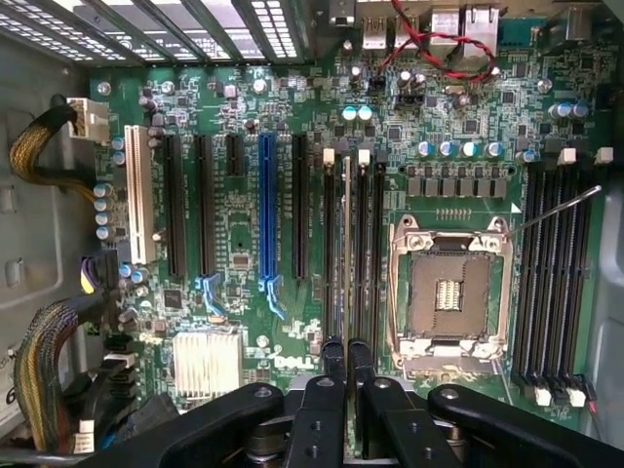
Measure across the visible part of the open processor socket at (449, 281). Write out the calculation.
Physical size ≈ 8.2 cm
Opposite edges: (448, 359), (451, 231)
Size in the image = √((451 - 448)² + (359 - 231)²) = 128 px
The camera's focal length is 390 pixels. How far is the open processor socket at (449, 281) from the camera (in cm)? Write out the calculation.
Distance from the camera = focal length · physical size / size in the image = 390 · 8.2 / 128 = 25.0 cm
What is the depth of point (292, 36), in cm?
19.0
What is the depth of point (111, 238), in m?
0.26
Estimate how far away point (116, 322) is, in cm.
25.7
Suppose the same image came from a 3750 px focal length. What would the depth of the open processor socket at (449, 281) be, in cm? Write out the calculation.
Distance from the camera = focal length · physical size / size in the image = 3750 · 8.2 / 128 = 240.2 cm
